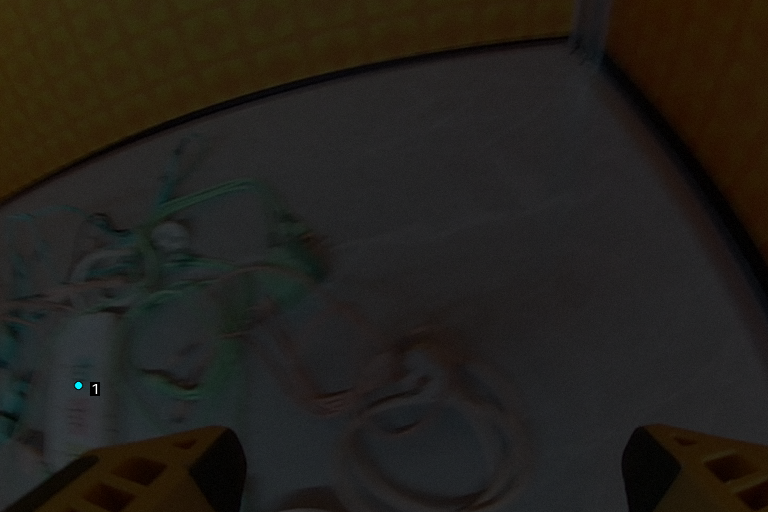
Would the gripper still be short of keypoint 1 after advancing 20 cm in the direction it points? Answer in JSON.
{"estimate": false}
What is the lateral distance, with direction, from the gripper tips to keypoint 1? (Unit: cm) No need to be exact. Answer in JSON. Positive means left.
{"left_cm": 31}
